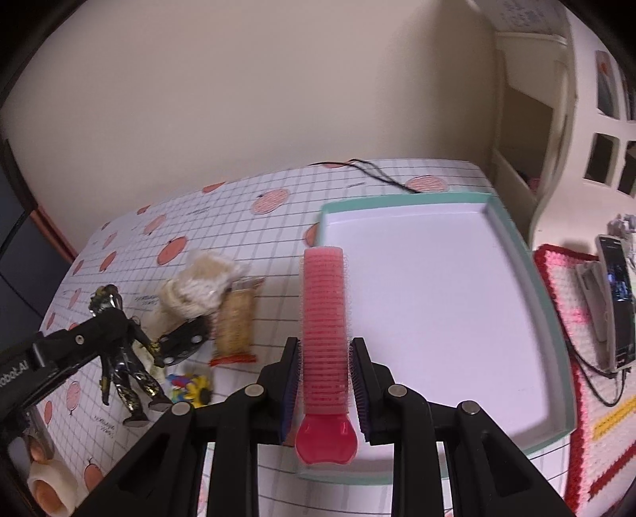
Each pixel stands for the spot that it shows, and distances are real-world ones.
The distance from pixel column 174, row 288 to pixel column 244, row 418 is 0.225 m.
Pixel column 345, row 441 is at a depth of 0.091 m.
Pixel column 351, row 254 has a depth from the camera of 0.275 m.
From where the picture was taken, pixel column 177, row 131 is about 0.452 m away.
